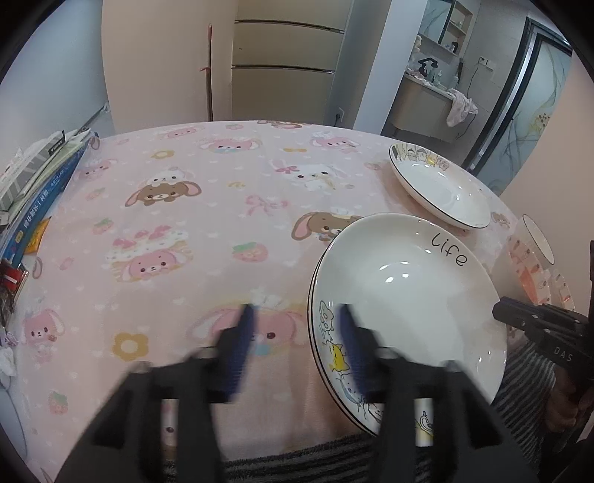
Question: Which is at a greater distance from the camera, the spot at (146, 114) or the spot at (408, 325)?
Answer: The spot at (146, 114)

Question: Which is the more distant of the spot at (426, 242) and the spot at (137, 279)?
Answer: The spot at (426, 242)

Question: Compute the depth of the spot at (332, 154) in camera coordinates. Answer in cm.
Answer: 32.4 cm

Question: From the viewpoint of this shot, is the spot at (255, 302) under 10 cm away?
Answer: No

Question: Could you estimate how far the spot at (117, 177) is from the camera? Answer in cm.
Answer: 23.4 cm

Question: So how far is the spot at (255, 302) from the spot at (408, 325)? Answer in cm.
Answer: 13.0 cm

